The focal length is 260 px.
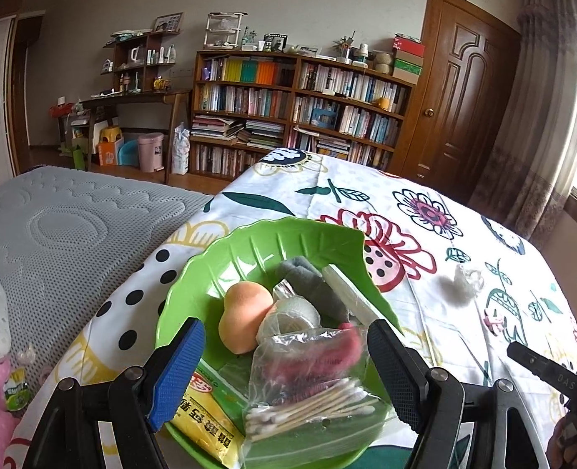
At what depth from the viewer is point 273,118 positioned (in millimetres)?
1760

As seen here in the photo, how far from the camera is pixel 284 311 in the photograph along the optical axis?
0.517 ft

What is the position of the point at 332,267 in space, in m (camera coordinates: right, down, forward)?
(0.037, 0.028, 0.216)

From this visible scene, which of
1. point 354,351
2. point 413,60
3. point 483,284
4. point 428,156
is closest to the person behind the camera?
point 354,351

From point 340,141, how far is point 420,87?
2.592 ft

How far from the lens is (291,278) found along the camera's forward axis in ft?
0.737

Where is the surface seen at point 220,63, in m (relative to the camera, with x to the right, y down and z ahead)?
(-0.523, -1.350, 1.639)

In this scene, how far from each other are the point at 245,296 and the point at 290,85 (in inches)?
72.71

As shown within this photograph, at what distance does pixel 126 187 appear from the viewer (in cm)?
100.4

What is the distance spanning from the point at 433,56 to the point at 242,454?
7.298 ft

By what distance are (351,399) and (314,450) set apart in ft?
0.135

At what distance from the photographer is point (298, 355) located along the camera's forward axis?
5.65 inches

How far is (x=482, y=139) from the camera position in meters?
1.577

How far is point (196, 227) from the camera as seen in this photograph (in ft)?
0.970

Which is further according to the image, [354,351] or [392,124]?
[392,124]

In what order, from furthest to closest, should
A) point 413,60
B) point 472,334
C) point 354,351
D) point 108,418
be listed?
point 413,60, point 472,334, point 354,351, point 108,418

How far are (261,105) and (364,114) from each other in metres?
0.756

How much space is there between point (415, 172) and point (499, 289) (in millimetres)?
1825

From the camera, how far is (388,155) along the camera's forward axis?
172.9 centimetres

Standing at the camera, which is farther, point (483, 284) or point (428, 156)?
point (428, 156)

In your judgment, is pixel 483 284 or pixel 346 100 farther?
pixel 346 100

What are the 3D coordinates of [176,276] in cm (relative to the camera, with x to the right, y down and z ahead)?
(-10.8, 3.9, 22.8)

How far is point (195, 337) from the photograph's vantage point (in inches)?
3.84
